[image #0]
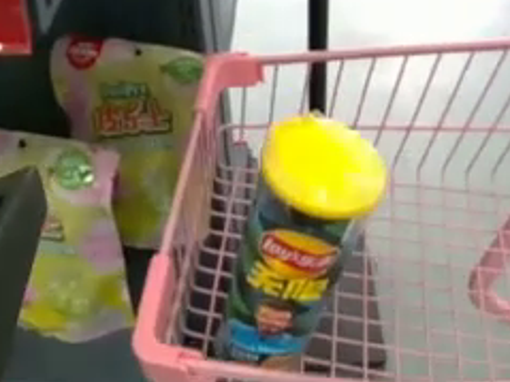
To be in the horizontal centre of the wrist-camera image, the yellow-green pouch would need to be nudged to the right.
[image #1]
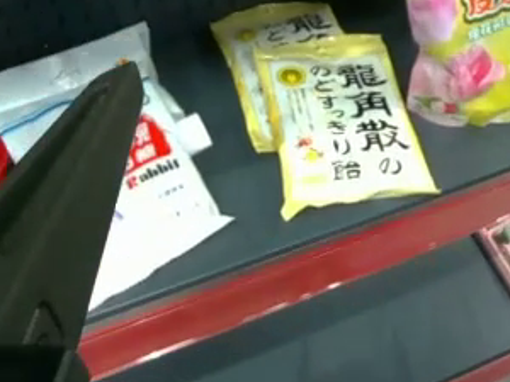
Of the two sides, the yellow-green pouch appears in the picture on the right.
